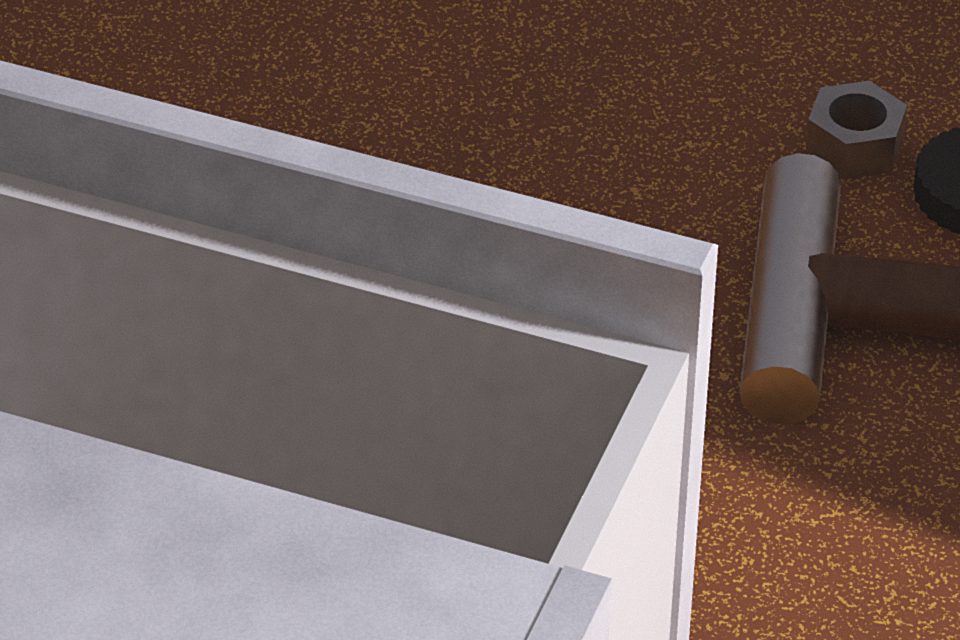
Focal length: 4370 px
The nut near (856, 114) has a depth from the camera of 1.58 m.
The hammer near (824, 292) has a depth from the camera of 1.49 m.
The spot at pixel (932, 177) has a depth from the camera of 1.55 m.
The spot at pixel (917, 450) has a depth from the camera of 1.46 m.
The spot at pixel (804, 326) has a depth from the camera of 1.47 m.
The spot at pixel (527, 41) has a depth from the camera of 1.62 m.
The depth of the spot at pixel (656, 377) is 1.07 m.
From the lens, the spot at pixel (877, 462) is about 1.46 m away.
